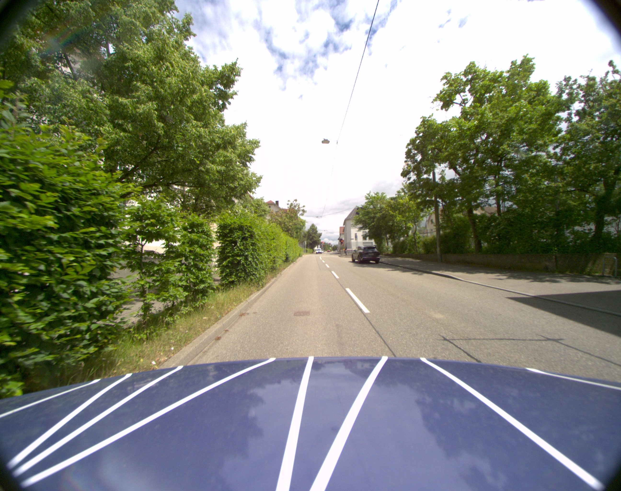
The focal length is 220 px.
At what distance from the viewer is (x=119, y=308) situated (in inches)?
97.2

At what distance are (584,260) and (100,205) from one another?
15.4 meters

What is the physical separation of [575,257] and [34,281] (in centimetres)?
1532

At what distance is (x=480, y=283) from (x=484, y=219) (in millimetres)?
7452

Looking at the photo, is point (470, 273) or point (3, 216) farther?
point (470, 273)

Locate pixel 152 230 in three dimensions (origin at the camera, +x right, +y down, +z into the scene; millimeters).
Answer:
(-2408, -255, 3310)

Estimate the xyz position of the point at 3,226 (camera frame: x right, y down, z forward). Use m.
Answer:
(-2.37, -0.16, 1.67)

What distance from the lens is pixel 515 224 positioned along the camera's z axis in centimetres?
1107

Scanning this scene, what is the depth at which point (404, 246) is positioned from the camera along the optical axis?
25.4 m

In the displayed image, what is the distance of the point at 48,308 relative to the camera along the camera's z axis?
1.71 metres

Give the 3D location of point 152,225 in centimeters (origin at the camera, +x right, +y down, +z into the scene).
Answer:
(-239, -34, 327)

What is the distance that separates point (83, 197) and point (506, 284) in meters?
11.1

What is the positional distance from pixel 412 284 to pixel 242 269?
21.4ft

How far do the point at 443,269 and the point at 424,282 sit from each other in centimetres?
442

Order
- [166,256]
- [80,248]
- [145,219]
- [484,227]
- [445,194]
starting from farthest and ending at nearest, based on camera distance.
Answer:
1. [445,194]
2. [484,227]
3. [166,256]
4. [145,219]
5. [80,248]

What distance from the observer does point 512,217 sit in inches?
434

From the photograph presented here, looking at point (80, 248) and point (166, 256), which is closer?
point (80, 248)

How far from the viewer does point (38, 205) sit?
5.66 ft

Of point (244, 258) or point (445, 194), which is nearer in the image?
point (244, 258)

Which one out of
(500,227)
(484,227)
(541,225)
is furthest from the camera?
(484,227)

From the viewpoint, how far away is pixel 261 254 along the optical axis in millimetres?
7757

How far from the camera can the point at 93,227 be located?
7.03ft

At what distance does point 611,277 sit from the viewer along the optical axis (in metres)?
8.05
